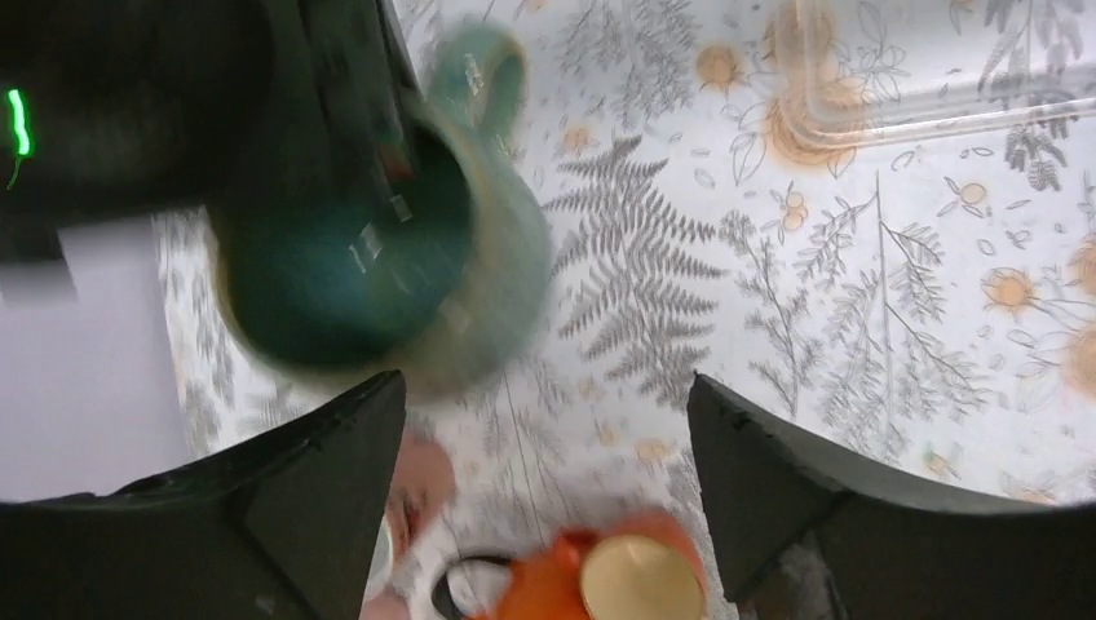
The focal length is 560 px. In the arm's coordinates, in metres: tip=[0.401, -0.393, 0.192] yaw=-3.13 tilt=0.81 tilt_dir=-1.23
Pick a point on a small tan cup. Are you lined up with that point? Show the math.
Small tan cup: at (630, 584)
Spot straight below the gripper: (646, 315)
Gap right in the picture ≈ 0.002 m
Gap up in the picture ≈ -0.133 m
Picture right, in the arm's axes = (cos(yaw), sin(yaw)) = (cos(-3.13), sin(-3.13)) = (-1.000, -0.012)
Picture up, in the arm's axes = (-sin(yaw), cos(yaw)) = (0.012, -1.000)
Move = gap right · picture right + gap up · picture up = 0.002 · (-1.000, -0.012) + (-0.133) · (0.012, -1.000) = (-0.004, 0.133) m
Target = tip + move = (0.401, -0.393) + (-0.004, 0.133) = (0.397, -0.260) m
Distance to move = √((-0.004)² + 0.133²) = 0.133 m
Lined up (within 0.02 m)? 0.133 ≥ 0.02, so no
